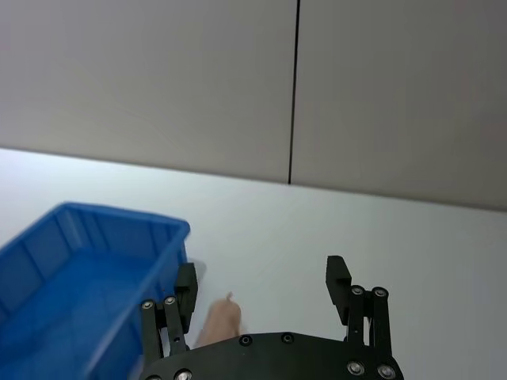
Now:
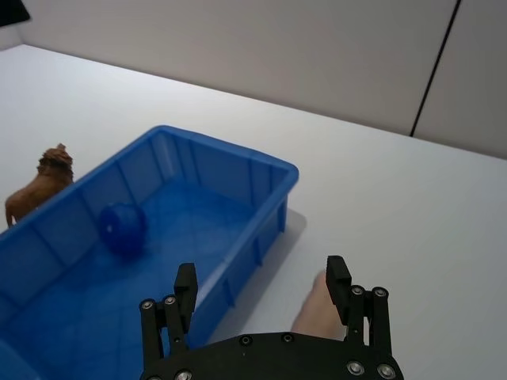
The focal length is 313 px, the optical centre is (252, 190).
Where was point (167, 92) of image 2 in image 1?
[71, 171]
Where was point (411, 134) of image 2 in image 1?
[289, 182]
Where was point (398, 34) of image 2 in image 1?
[258, 112]
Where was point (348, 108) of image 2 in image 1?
[235, 169]
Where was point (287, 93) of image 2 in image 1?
[184, 162]
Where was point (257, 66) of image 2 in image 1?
[154, 142]
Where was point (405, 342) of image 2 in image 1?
hidden
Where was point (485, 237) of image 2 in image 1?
[340, 254]
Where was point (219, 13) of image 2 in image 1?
[115, 101]
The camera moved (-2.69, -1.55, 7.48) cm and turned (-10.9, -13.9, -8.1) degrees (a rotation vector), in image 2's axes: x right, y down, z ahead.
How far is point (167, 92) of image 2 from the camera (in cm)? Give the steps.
In image 1: (71, 171)
Lens distortion: small
Corrected for the turn = (71, 171) rotated by (10.9, 13.9, 8.1) degrees = (165, 96)
Shift in y = 96 − 92 = 4 px, too small to triangulate
Depth ≈ 57.3 cm
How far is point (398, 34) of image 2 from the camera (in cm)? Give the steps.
In image 1: (258, 112)
Lens distortion: small
Corrected for the turn = (258, 112) rotated by (10.9, 13.9, 8.1) degrees = (356, 47)
Shift in x = 356 − 398 = -42 px
Pixels from centre = 356 − 252 = 104 px
Depth = (focal length × move right − pixels from centre × move ahead) / shift = (313 × (-2.69) − 104 × 7.48) / (-42) = (-841.97 − 777.92) / (-42) = -1619.89 / (-42) = 38.6 cm
